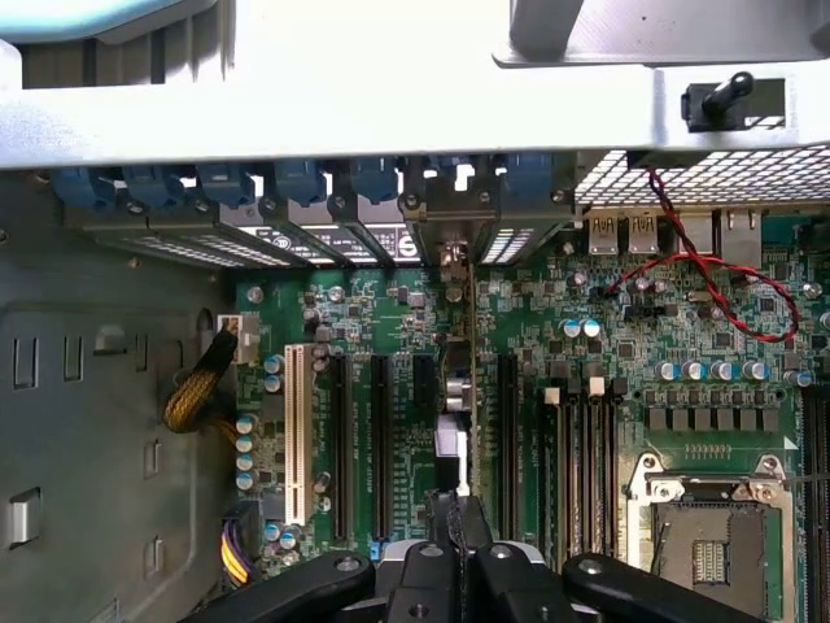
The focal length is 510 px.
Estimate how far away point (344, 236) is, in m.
0.183
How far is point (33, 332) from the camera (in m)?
0.142
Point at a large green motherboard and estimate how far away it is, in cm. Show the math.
Location: (617, 395)
Edges: (238, 385), (804, 432)
Size in the image = √((804 - 238)² + (432 - 385)²) = 568 px
Actual size ≈ 27.6 cm
Depth = focal length · actual size / size in the image = 510 · 27.6 / 568 = 24.8 cm
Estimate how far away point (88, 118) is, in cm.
10.6
